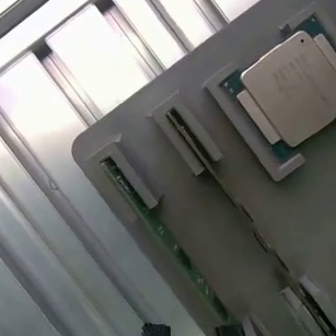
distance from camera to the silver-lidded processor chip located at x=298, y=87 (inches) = 8
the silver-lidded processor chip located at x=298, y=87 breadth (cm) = 4
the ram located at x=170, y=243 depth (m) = 0.20
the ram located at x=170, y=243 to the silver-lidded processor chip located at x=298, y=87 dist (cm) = 9
